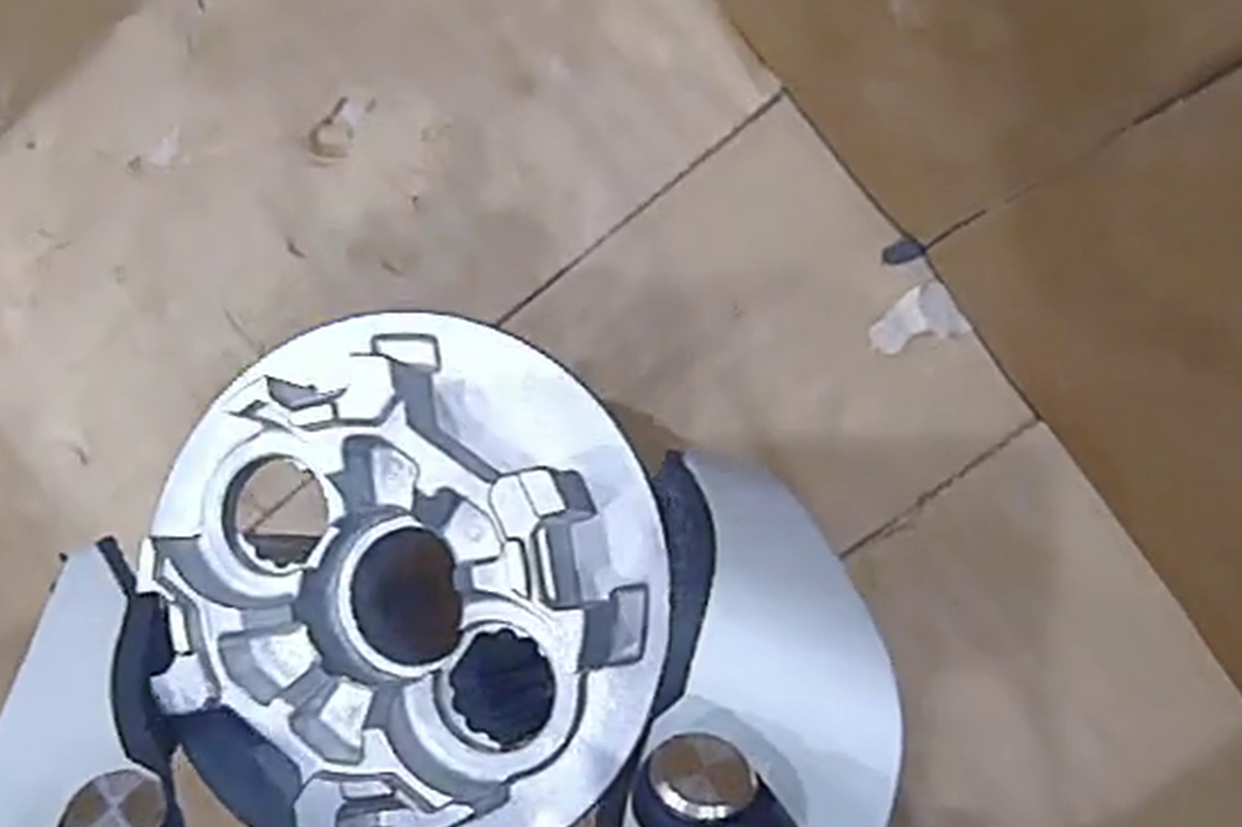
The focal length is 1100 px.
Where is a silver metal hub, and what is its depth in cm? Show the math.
Position in the image: (405, 556)
Endpoints: (173, 628), (667, 566)
Apparent size = √((667 − 173)² + (628 − 566)²) = 498 px
Actual size ≈ 5.0 cm
Depth = focal length × actual size / apparent size = 1100 × 5.0 / 498 = 11.0 cm
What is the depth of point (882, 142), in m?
0.147
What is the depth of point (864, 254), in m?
0.165
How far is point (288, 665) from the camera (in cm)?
11.0
